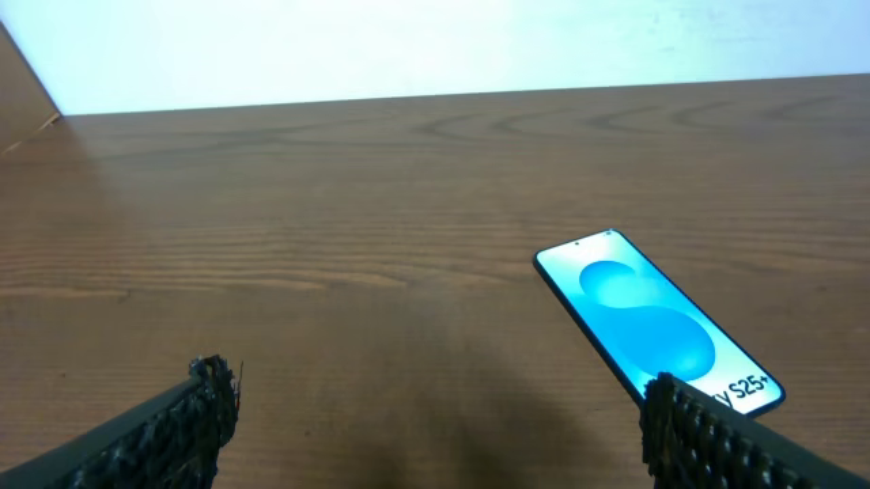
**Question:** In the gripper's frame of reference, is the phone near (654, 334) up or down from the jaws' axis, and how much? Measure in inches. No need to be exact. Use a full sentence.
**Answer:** The up/down move of the end effector in its own frame that lines it up with the phone near (654, 334) is 4in down.

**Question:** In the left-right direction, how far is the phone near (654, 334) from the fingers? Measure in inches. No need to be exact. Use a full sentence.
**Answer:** In the left-right direction, the phone near (654, 334) is displaced from the claw by 5in right.

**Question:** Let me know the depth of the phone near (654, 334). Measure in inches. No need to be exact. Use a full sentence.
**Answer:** The distance from the camera to the phone near (654, 334) is 11in.

